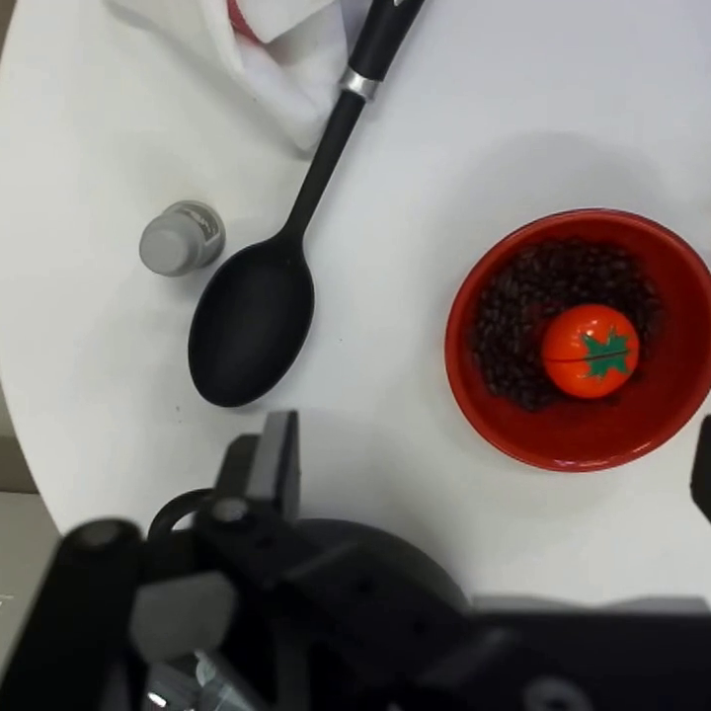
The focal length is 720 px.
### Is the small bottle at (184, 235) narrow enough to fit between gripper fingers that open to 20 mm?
no

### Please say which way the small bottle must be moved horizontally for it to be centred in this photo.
right

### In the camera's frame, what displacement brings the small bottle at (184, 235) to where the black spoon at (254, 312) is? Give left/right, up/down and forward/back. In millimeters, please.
right by 35; down by 43; forward by 43

